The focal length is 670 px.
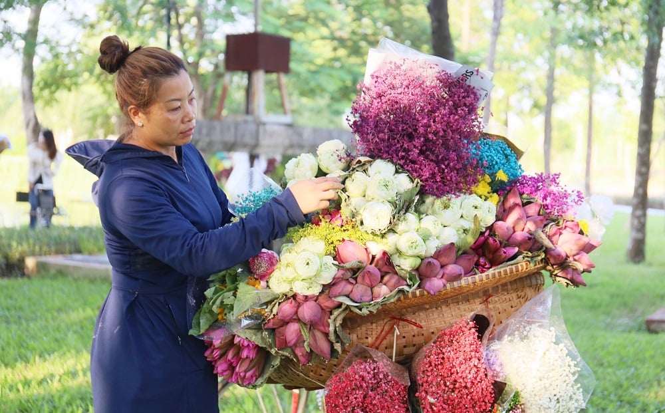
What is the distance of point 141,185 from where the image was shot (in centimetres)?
167

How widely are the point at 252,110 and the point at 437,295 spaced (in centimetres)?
958

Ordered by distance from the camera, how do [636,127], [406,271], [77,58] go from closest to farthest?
[406,271] → [77,58] → [636,127]

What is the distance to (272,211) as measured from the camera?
5.30 ft

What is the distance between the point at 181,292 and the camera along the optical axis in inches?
71.8

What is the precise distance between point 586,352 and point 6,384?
3.81m

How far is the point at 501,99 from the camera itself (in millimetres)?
23391

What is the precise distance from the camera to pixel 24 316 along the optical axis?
5.32 meters

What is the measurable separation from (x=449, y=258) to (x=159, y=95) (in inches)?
33.2

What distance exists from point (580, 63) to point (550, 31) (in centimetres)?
226

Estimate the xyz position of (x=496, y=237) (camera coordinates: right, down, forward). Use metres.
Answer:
(0.44, 0.08, 1.78)

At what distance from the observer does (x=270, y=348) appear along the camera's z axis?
1638 mm

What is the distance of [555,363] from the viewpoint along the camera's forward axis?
5.73 ft

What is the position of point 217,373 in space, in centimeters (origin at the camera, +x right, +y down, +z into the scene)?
(-31, 45, 178)

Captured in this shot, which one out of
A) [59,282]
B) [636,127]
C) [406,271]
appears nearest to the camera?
[406,271]

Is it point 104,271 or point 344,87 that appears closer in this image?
point 104,271

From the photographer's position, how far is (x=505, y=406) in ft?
5.61

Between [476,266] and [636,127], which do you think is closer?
[476,266]

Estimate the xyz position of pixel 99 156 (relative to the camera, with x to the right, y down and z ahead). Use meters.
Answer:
(-0.67, -0.14, 1.92)

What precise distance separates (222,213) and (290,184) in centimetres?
35

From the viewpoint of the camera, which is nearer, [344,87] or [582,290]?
[582,290]

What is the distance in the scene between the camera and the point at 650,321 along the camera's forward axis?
5.59 meters

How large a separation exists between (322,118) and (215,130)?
14.6 meters
